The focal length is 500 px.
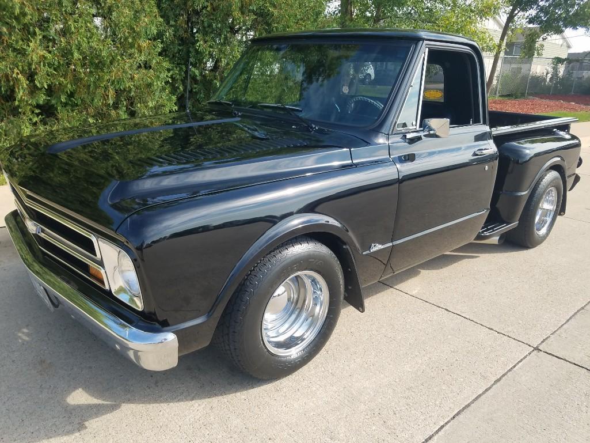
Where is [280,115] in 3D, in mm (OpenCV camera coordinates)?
(-102, -723, 3396)

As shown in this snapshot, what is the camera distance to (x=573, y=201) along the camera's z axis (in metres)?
6.99

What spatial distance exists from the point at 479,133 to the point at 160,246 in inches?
105

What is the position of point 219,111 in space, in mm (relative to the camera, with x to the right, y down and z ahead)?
(-561, -819, 3705)

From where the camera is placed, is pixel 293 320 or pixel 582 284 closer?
pixel 293 320

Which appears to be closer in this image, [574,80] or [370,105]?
[370,105]

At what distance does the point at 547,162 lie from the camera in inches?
180

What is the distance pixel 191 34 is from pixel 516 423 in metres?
7.13

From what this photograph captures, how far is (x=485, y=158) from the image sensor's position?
374 cm

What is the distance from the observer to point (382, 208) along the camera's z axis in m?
3.01

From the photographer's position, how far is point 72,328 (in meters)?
3.21

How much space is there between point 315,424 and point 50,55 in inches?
212

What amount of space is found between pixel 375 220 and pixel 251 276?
36.7 inches

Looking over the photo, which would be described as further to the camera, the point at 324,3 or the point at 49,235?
the point at 324,3

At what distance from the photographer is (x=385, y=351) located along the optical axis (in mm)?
3152

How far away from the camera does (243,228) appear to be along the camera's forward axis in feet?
7.70

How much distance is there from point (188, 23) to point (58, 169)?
19.3 feet

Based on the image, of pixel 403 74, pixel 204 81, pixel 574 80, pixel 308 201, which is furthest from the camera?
pixel 574 80

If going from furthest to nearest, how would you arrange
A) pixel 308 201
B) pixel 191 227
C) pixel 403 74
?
pixel 403 74, pixel 308 201, pixel 191 227

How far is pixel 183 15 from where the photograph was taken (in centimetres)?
754

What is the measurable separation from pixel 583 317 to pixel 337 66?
258 cm

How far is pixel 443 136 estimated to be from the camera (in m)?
3.29

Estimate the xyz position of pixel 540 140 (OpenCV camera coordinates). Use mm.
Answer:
(2279, -752, 4613)
